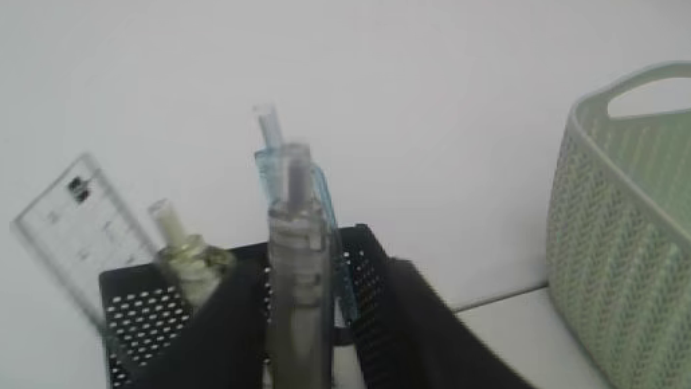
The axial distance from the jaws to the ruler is 1.7 cm.
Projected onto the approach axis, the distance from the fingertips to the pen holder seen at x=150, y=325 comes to 2.6 cm.
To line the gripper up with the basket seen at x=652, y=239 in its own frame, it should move 11.4 cm right and 4.2 cm down.
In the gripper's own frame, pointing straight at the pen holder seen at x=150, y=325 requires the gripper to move down.
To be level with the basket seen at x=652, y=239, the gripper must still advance 9.9 cm.
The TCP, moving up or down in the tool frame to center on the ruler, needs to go 0.5 cm up.
